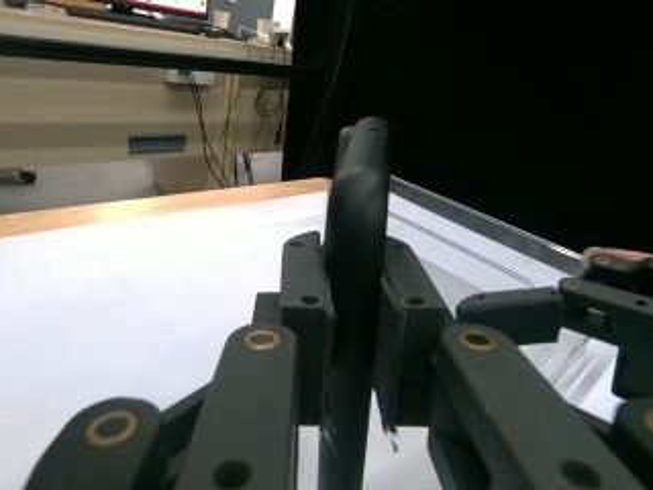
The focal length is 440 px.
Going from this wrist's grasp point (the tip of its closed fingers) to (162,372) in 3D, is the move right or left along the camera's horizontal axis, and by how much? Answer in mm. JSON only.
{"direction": "left", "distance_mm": 106}

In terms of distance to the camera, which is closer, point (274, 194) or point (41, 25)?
point (274, 194)

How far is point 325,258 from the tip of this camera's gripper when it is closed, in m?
0.022

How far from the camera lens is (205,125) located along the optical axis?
1.609m

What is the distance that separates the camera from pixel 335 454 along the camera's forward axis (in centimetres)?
10.2

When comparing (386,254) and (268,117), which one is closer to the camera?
(386,254)

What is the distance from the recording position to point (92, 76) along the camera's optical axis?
1.282 meters

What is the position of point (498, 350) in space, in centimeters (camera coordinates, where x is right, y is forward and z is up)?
(2.7, 7.1, -1.7)

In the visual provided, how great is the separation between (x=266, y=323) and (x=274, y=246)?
1.266 feet

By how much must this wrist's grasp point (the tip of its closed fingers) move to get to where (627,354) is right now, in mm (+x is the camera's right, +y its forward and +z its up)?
(112, 61, -34)

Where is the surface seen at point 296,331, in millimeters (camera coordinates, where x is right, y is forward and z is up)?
(-5, 79, -16)

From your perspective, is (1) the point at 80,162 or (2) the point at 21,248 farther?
(1) the point at 80,162

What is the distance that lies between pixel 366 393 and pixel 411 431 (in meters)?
0.195

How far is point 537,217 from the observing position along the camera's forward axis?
1.235 m

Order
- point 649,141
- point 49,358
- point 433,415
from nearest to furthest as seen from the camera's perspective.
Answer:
point 433,415 < point 49,358 < point 649,141

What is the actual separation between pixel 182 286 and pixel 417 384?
310mm

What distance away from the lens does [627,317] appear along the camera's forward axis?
0.166m

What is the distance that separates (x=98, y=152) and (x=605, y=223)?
1.468 meters

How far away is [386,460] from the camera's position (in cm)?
24.7

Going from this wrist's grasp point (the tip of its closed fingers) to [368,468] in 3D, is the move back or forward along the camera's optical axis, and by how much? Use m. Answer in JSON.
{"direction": "forward", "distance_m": 0.125}

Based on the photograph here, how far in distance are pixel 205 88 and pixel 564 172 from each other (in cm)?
116.0

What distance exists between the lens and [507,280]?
46.3 cm

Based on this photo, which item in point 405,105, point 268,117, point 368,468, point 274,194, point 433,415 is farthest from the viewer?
point 268,117

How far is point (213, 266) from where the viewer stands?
39.9 centimetres

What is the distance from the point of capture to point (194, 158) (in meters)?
1.679

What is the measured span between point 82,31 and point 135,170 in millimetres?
1142

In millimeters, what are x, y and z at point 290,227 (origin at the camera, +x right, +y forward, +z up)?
(-42, 510, 20)
